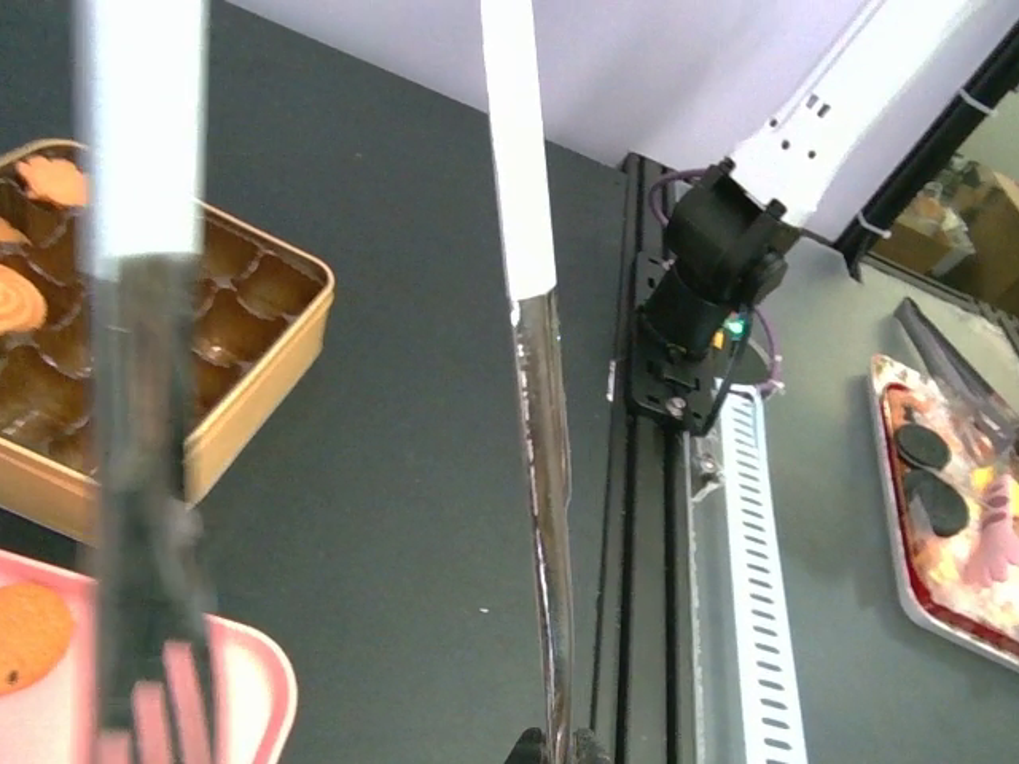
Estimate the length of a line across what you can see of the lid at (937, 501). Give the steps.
Physical span ~ 5.5 cm
Opposite edges: (911, 471), (960, 529)
Span in the image = sqrt((960 - 911)**2 + (529 - 471)**2) = 76 px
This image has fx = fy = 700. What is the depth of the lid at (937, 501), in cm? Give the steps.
Distance = focal length * physical span / span in the image = 700 * 5.5 / 76 = 50.7 cm
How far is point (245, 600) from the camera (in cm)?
32.0
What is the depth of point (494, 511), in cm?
40.7
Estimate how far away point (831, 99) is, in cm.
42.5
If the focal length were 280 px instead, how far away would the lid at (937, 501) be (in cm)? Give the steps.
Distance = focal length * physical span / span in the image = 280 * 5.5 / 76 = 20.3 cm
